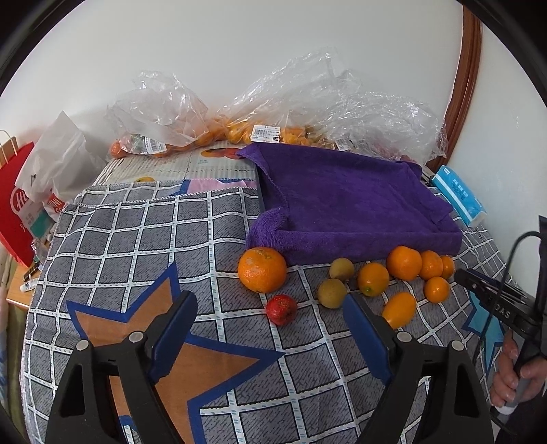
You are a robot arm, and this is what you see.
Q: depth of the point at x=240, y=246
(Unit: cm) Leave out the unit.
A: 20.9
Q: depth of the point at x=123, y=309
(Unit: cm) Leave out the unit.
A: 14.2
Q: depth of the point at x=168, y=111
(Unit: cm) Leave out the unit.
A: 22.5
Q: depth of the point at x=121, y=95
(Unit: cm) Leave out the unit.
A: 19.6
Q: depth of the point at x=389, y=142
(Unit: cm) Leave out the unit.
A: 37.0
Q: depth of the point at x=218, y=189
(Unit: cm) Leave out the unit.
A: 27.4
